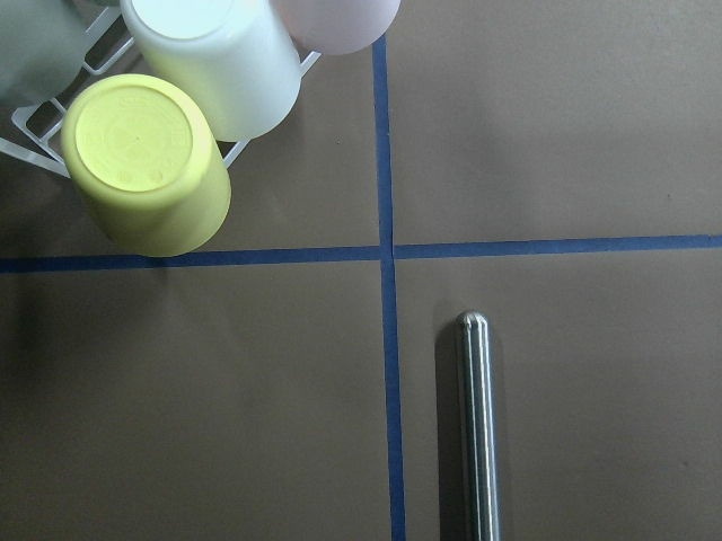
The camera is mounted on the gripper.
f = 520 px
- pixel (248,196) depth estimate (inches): 14
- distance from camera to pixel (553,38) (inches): 15
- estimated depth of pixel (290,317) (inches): 14
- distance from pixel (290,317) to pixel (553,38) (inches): 11
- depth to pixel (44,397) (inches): 14
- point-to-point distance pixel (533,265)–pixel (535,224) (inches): 1
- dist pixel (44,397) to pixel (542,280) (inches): 14
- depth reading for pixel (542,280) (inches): 15
